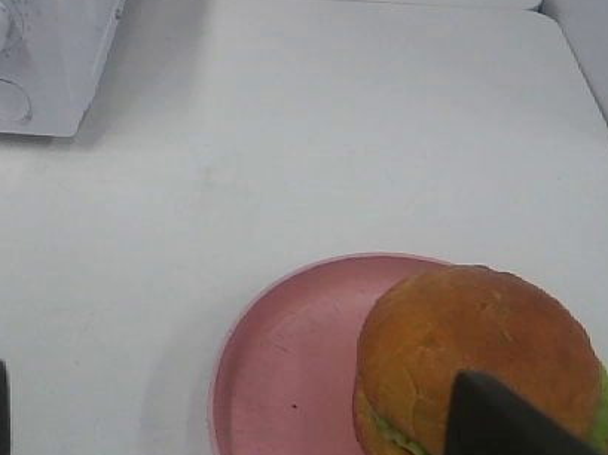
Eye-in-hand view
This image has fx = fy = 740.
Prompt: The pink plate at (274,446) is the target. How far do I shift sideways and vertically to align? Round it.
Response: 2 cm to the right; 17 cm down.

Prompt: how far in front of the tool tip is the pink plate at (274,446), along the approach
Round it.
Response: 21 cm.

